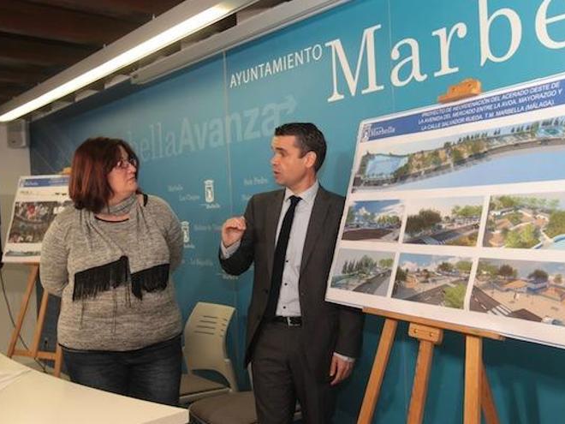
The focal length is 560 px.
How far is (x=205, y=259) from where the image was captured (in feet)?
13.2

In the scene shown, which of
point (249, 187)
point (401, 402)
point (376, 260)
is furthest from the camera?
point (249, 187)

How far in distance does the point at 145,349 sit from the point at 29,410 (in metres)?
0.61

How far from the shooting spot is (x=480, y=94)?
181 centimetres

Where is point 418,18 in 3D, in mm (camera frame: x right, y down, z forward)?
(595, -848, 2440)

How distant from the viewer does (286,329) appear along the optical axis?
2.30m

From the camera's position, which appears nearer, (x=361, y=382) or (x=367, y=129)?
(x=367, y=129)

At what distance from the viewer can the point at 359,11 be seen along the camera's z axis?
270 cm

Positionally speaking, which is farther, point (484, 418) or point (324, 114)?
point (324, 114)

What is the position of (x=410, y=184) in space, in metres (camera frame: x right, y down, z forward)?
(0.46, -0.10, 1.98)

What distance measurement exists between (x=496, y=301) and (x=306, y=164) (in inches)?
40.7

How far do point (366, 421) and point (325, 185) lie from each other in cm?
131

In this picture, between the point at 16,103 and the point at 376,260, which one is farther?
the point at 16,103

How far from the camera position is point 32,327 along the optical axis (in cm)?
622

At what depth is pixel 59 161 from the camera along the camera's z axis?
5819mm

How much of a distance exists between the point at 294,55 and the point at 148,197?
1.22m

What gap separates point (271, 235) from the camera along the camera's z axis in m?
2.40

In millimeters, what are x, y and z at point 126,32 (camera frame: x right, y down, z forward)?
(-1074, -1234, 3958)

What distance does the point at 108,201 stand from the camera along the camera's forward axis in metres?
2.30

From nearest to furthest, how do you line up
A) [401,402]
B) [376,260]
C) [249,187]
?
[376,260] < [401,402] < [249,187]

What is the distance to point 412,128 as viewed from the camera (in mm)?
2021

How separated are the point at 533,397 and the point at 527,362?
0.13 m

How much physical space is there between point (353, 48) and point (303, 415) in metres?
1.71
